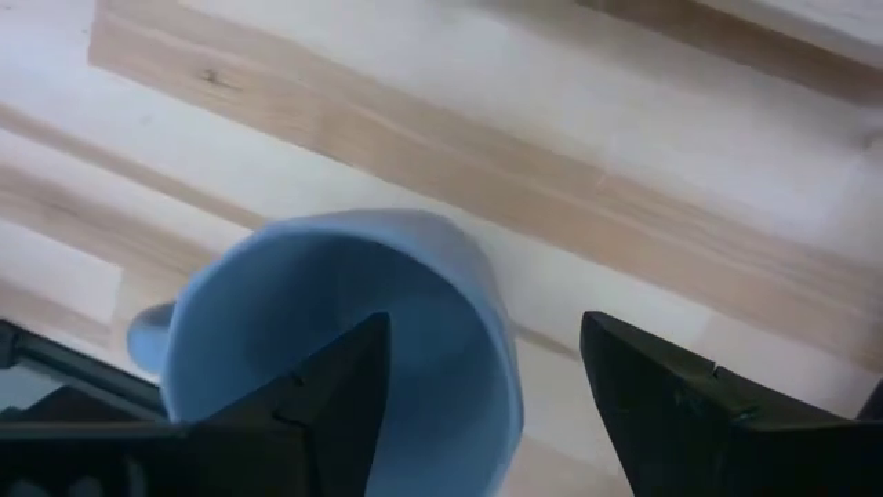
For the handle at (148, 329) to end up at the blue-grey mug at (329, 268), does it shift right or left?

Right

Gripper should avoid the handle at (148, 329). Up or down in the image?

Up

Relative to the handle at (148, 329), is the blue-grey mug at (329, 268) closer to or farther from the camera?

Farther

